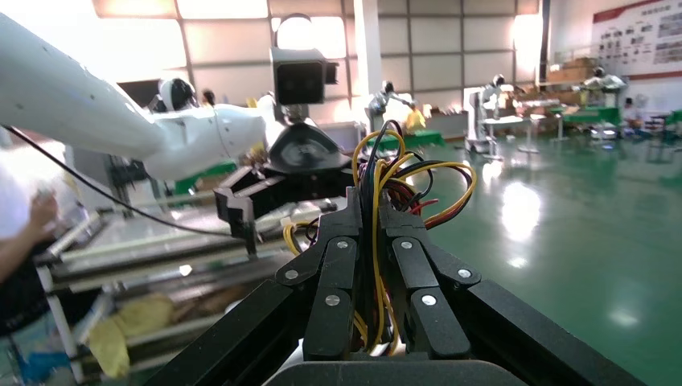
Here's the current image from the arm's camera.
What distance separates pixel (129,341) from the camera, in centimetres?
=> 137.0 centimetres
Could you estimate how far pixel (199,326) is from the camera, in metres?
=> 1.450 metres
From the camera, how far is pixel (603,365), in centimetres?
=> 6.9 centimetres
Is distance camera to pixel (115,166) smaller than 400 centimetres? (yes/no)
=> Yes
